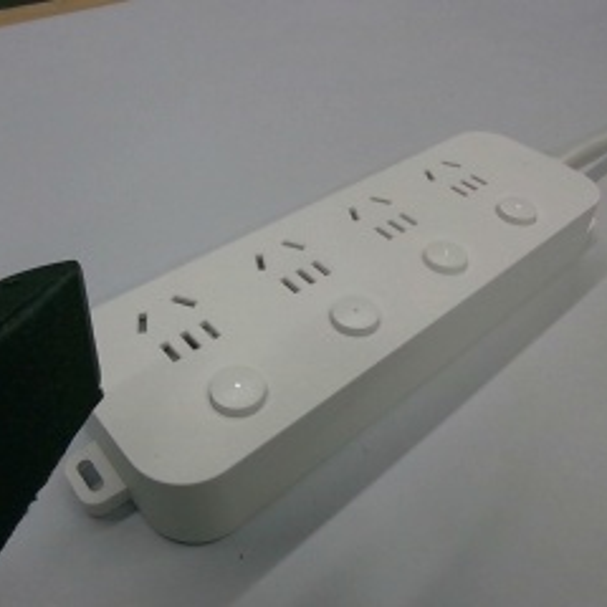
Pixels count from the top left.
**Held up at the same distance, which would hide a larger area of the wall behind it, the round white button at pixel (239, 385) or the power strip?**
The power strip.

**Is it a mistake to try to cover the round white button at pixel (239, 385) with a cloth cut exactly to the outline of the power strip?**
No.

